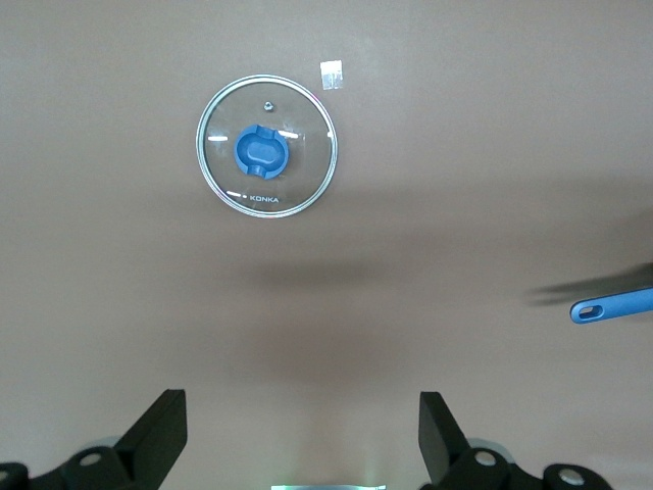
1. Would lifting the handle @ (636, 301) straight up in the picture leave it on the right side of the image?
Yes
2. Would denying that the handle @ (636, 301) is to the right of the lid @ (266, 133) be a mistake?
Yes
3. After a quarter turn clockwise of the image, which of the lid @ (266, 133) or the handle @ (636, 301) lies closer to the right edge?
The lid
4. In a y-up frame laid over the photo, is the y component of the offset vector from the handle @ (636, 301) toward the lid @ (266, 133) positive or negative?
Positive
